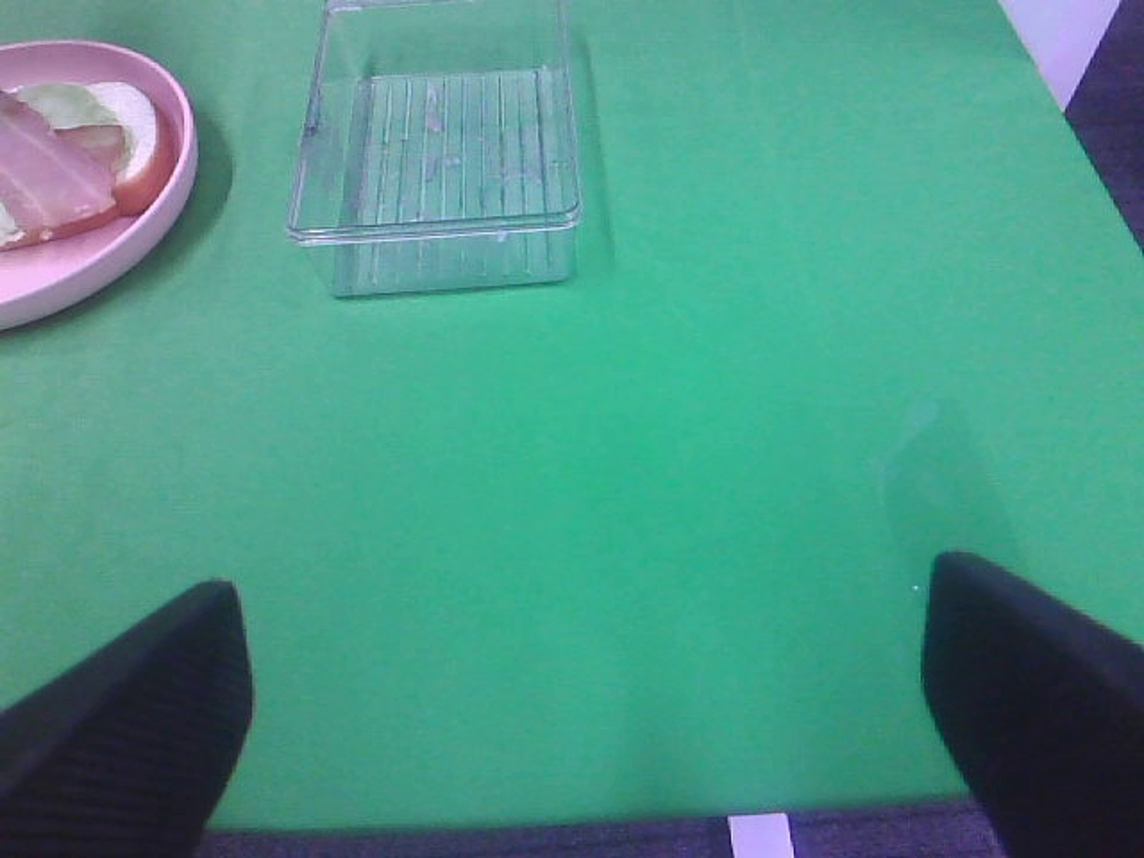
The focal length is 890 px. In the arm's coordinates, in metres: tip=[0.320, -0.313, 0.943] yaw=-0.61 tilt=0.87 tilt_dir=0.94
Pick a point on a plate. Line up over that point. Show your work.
Plate: at (49, 276)
Spot straight below the gripper: (546, 794)
Error right in the picture ≈ -0.242 m
Error up in the picture ≈ 0.236 m
Picture right, in the arm's axes = (cos(yaw), sin(yaw)) = (cos(-0.61), sin(-0.61)) = (0.820, -0.573)
Picture up, in the arm's axes = (-sin(yaw), cos(yaw)) = (0.573, 0.820)
Move = error right × picture right + error up × picture up = -0.242 × (0.820, -0.573) + 0.236 × (0.573, 0.820) = (-0.063, 0.332) m
Target = tip + move = (0.320, -0.313) + (-0.063, 0.332) = (0.257, 0.019) m
Length of the move = √((-0.063)² + 0.332²) = 0.338 m
Already lined up (within 0.02 m)? 0.338 ≥ 0.02, so no
